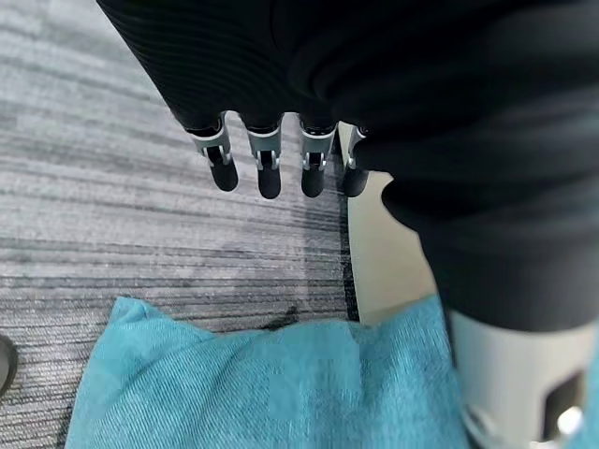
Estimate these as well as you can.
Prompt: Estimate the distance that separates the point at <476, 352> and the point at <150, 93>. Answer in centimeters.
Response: about 50.4 centimeters

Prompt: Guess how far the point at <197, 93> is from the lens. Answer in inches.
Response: about 3.8 inches

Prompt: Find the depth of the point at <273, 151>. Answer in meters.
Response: about 0.169 meters

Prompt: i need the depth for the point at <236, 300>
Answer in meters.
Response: about 0.387 meters

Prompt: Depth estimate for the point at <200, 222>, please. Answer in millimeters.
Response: about 399 millimeters

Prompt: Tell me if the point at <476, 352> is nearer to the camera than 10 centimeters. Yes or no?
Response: yes

